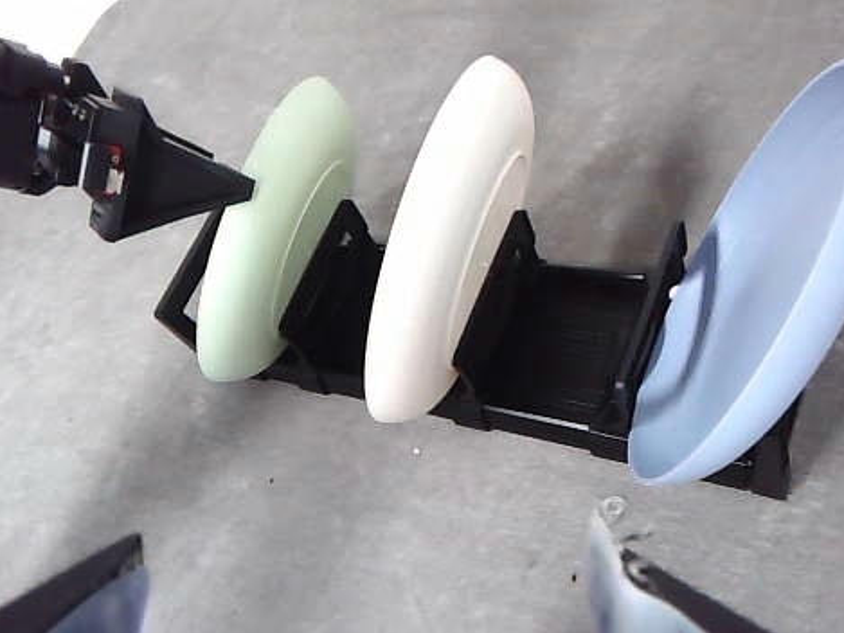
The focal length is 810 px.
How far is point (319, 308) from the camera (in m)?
0.547
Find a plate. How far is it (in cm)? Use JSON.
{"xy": [465, 187], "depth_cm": 35.5}
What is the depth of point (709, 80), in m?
0.554
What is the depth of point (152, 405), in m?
0.637
